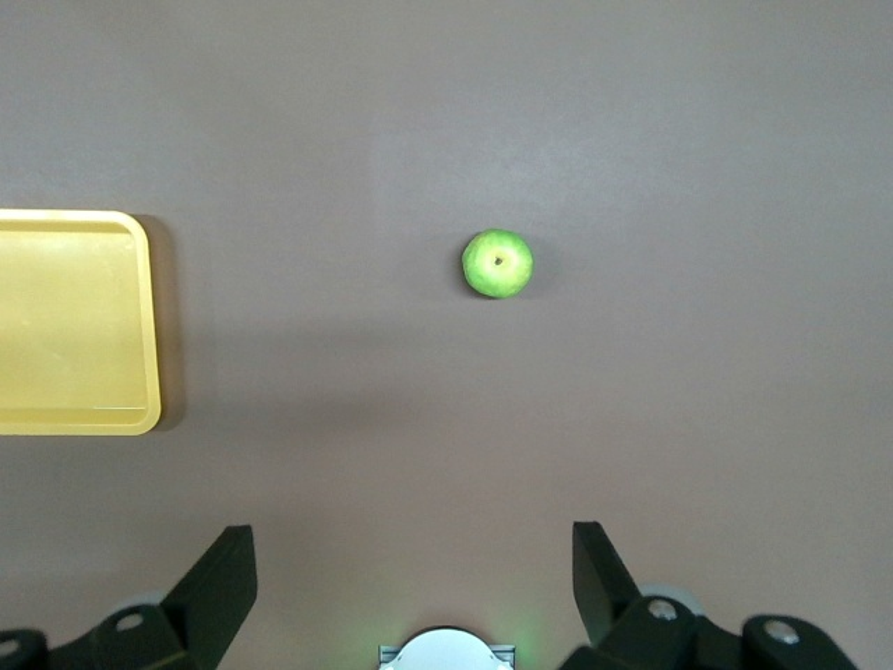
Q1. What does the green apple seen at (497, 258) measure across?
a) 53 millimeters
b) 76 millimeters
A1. b

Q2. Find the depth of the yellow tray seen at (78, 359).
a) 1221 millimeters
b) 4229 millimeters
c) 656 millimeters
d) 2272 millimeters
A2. c

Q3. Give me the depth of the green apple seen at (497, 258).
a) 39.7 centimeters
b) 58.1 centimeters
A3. b

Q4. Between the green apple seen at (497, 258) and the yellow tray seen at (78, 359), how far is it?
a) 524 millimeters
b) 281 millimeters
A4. a

